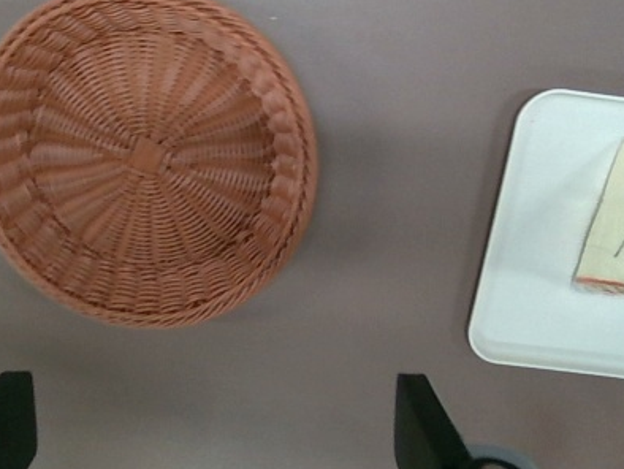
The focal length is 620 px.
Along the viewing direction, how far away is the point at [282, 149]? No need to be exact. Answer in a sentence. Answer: That's 515 millimeters.
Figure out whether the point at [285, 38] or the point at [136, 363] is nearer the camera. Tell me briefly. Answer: The point at [285, 38].
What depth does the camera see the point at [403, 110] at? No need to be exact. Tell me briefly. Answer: Close to 542 millimeters.
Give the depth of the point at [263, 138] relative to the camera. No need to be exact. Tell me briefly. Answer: Looks like 529 millimeters.
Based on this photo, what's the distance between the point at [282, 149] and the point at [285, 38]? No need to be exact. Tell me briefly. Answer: Close to 97 millimeters.
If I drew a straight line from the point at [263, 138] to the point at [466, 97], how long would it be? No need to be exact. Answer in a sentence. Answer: My estimate is 181 millimeters.
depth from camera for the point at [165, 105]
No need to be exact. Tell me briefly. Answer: 518 millimeters.
